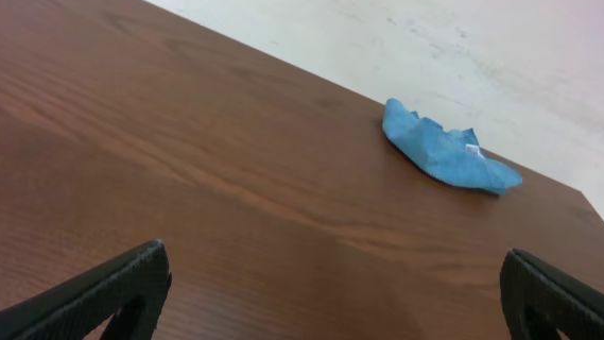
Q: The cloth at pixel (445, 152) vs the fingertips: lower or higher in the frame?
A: Higher
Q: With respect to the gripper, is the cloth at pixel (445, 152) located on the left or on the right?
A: Right
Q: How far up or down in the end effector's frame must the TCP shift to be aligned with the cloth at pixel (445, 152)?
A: Down 0.133 m
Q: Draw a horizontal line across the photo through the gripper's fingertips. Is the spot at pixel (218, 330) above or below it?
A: Below
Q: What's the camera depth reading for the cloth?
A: 0.475 m
